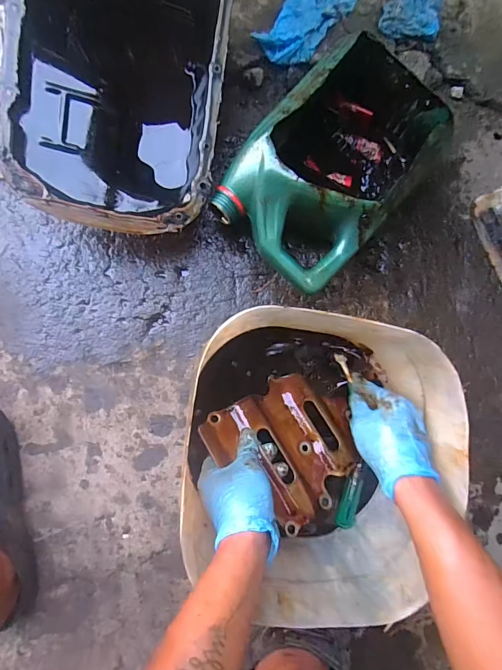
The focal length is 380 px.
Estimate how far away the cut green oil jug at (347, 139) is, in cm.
48.9
